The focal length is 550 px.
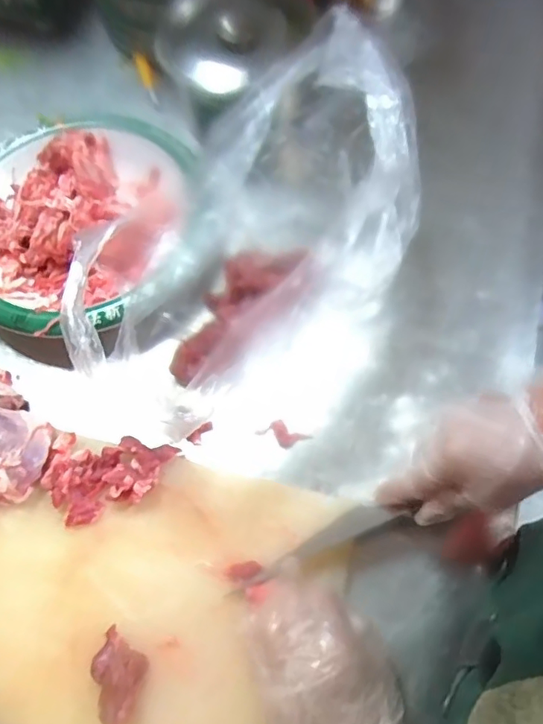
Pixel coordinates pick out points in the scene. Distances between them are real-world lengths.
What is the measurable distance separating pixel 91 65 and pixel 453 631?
0.808 m

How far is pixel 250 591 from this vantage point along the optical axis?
0.400 metres

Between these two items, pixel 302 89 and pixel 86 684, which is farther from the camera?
pixel 302 89

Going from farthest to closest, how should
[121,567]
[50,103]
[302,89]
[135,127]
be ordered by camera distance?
1. [50,103]
2. [135,127]
3. [302,89]
4. [121,567]

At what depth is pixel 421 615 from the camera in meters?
0.407

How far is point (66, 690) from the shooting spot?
15.41 inches

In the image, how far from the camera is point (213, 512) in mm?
438

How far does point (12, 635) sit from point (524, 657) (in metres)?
0.368

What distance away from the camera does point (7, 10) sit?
0.867 metres

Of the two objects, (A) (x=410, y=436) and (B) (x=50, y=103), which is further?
(B) (x=50, y=103)

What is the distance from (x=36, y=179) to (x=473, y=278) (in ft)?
1.551

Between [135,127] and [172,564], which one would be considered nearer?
[172,564]

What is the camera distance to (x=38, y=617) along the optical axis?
0.420 metres

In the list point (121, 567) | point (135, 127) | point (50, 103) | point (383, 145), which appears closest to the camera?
point (383, 145)

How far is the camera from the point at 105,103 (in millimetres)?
738

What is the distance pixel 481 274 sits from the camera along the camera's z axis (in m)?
0.554

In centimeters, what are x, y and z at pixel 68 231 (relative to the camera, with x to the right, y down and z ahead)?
(-18.7, -12.0, 51.5)

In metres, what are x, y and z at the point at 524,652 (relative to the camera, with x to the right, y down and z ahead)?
(0.105, 0.120, 0.222)

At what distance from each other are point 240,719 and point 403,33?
3.114 ft

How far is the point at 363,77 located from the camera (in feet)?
1.385

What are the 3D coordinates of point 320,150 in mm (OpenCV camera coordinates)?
(47, -199, 523)

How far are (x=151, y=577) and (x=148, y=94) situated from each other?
0.611 meters

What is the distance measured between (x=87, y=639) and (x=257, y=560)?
0.452 feet
